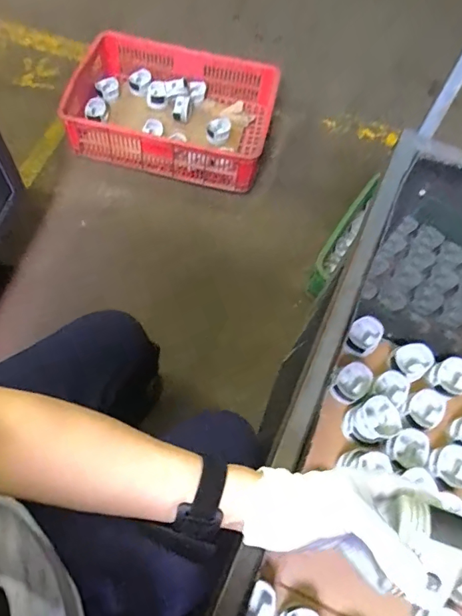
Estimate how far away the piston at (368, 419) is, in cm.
83.4
